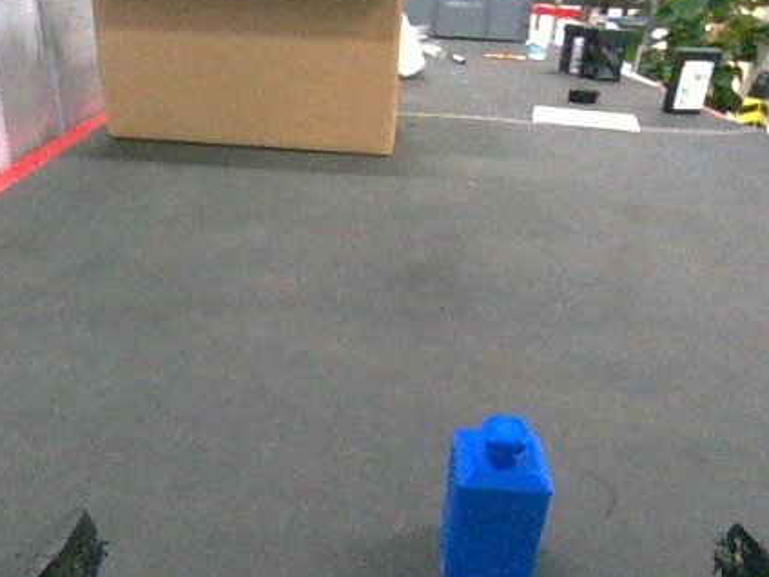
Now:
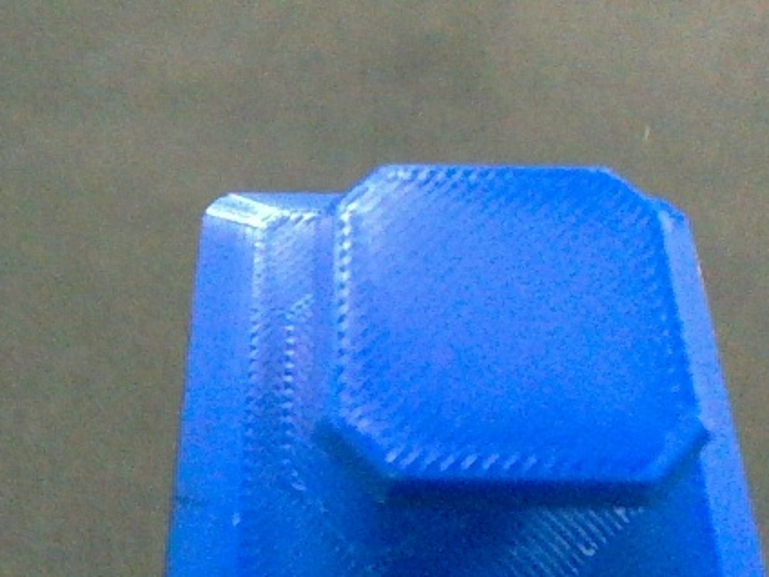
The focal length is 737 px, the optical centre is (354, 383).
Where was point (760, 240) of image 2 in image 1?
[631, 351]
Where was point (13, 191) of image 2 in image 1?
[208, 352]
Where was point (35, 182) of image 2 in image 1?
[218, 347]
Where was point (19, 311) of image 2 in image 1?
[235, 404]
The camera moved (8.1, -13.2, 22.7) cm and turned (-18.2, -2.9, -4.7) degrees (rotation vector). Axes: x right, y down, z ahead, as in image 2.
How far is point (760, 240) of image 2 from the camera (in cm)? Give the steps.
Match in image 1: (631, 351)
Lens distortion: small
With the camera's turn undone = (631, 351) rotated by (18.2, 2.9, 4.7) degrees = (706, 129)
Parallax in y = 129 - 240 = -111 px
Pixels from centre = 129 - 383 = -254 px
Depth = (focal length × move down - pixels from centre × move ahead) / parallax = (737 × (-13.2) - (-254) × 22.7) / (-111) = (-9728.4 - (-5765.8)) / (-111) = -3962.6 / (-111) = 35.7 cm
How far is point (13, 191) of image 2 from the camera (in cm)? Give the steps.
Match in image 1: (208, 352)
Lens distortion: small
With the camera's turn undone = (208, 352) rotated by (18.2, 2.9, 4.7) degrees = (251, 96)
Parallax in x = 251 - 13 = 238 px
Pixels from centre = 251 - 354 = -103 px
Depth = (focal length × move right - pixels from centre × move ahead) / parallax = (737 × 8.1 - (-103) × 22.7) / 238 = (5969.7 - (-2338.1)) / 238 = 8307.8 / 238 = 34.9 cm
